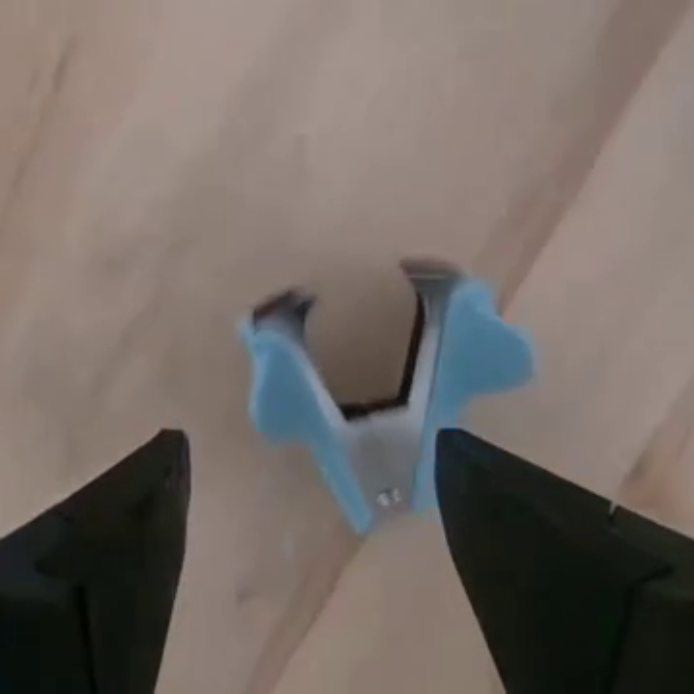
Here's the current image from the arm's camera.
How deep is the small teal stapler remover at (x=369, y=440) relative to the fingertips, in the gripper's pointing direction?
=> Roughly 0.008 m ahead of the tips.
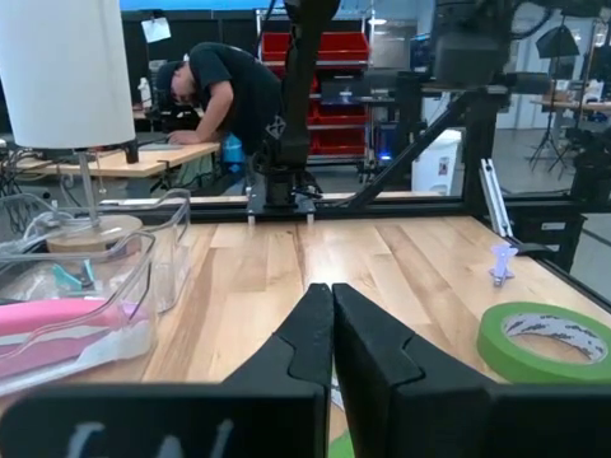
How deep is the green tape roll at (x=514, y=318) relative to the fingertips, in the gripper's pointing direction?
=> Roughly 0.261 m ahead of the tips.
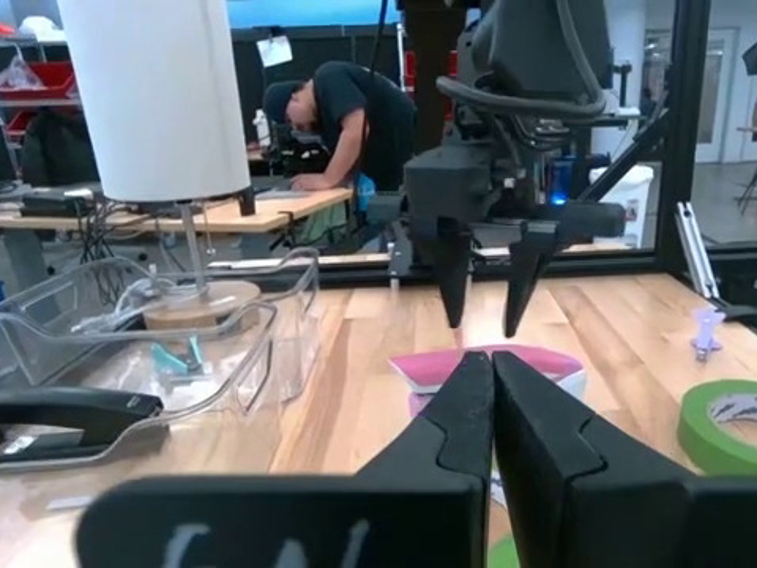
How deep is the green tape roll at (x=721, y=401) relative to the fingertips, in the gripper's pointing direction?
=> Roughly 0.257 m ahead of the tips.
